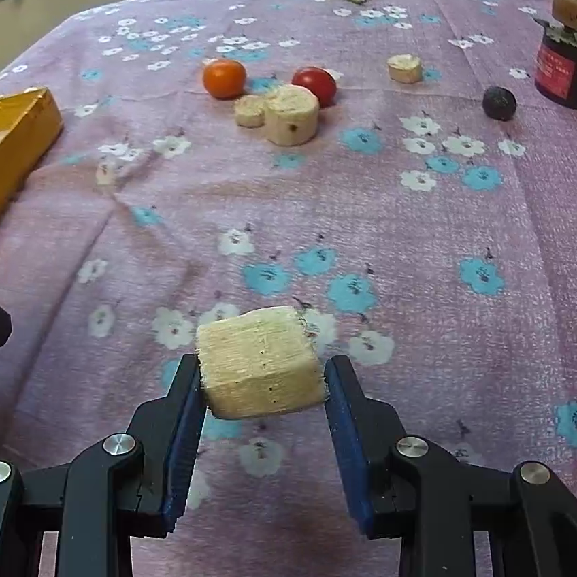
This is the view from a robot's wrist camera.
Should a rope on the flowered purple cloth at x=534, y=303 be pulled rightwards to centre it in the frame?
a) no
b) yes
a) no
If an ultrasonic sensor beside the lens pinged both, which echo would return last: the pale cane chunk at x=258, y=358 or the red tomato at x=318, y=81?
a) the red tomato
b) the pale cane chunk
a) the red tomato
If this photo were flipped horizontally, which side would the flowered purple cloth at x=534, y=303 be on, left or right?
a) right
b) left
b) left
If the photo were rotated 90 degrees clockwise, which would be further right: the red tomato at x=318, y=81 or the pale cane chunk?
a) the red tomato
b) the pale cane chunk
a) the red tomato
